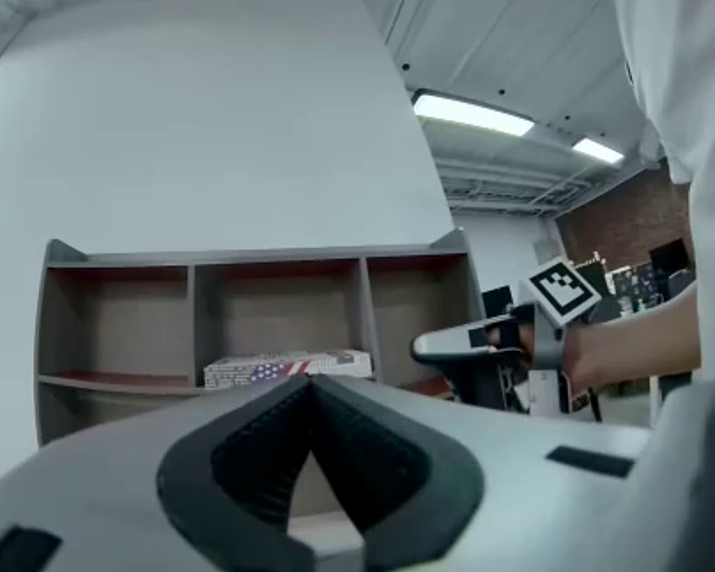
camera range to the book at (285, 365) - 39.4 cm.
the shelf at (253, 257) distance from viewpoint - 45.0 cm.
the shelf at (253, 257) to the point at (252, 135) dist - 43.0 cm.
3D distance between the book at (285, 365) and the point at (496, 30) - 248.1 cm.
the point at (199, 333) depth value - 41.3 cm.
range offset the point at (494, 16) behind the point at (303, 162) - 59.6 cm.
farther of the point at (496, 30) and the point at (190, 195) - The point at (496, 30).
